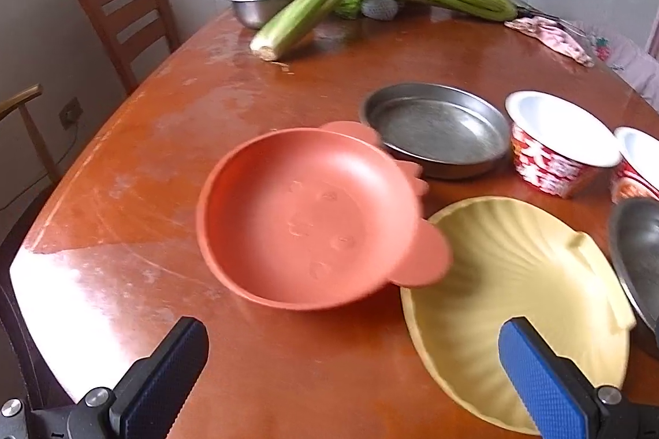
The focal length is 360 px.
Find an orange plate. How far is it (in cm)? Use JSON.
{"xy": [302, 219], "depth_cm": 23.6}
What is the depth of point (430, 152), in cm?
29.8
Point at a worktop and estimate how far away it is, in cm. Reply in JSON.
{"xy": [302, 421], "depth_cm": 15.3}
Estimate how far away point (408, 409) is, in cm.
15.9
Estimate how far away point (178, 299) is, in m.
0.194
